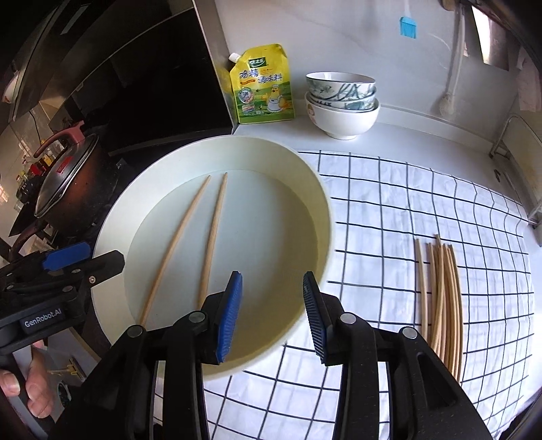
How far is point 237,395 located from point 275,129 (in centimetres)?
44.2

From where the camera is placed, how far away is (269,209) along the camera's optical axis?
9.86 inches

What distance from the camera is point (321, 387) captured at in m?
0.16

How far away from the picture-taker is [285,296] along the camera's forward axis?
194 mm

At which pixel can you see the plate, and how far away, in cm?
(318,189), 19.2 cm

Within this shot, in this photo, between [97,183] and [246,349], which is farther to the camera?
[97,183]

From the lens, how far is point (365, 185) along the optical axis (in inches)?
10.72

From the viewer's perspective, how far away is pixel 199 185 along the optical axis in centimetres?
29.1

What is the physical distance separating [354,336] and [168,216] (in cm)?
27.9

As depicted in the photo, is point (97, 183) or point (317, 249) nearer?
point (317, 249)

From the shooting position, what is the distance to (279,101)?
1.207ft

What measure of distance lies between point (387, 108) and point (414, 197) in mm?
228

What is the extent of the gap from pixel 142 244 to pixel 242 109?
1.115ft

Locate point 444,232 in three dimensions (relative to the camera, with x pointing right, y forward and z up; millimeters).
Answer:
(242, 219, -3)

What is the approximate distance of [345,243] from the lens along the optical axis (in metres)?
0.24

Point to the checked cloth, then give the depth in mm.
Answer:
(406, 202), 251 mm

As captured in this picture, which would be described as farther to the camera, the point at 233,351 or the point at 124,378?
the point at 233,351

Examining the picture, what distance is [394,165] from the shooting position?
0.27 meters

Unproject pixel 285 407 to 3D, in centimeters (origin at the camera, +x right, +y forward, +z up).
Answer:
(1.4, 15.2, -17.6)
